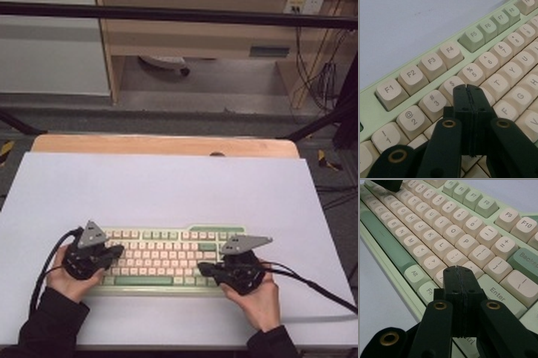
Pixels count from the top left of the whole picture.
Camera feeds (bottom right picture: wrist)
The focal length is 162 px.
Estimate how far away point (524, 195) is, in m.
0.21
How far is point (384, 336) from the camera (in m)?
0.06
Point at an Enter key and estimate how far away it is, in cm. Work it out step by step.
Position in the image: (498, 293)
Opposite edges: (478, 278), (521, 314)
Span in the image = √((521 - 478)² + (314 - 278)²) = 56 px
Real span ≈ 4.0 cm
Distance from the camera = focal length × real span / span in the image = 162 × 4.0 / 56 = 11.6 cm
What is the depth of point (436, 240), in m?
0.16
